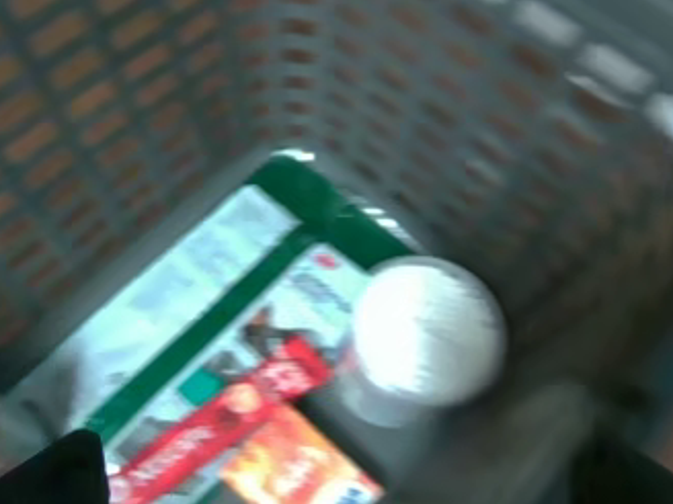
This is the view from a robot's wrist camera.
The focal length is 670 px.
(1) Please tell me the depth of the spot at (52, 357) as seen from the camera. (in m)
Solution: Somewhere near 0.410 m.
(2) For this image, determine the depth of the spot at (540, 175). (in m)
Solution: Its depth is about 0.340 m.
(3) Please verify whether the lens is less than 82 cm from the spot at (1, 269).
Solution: yes
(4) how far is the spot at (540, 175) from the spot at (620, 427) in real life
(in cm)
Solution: Close to 18.7 cm.
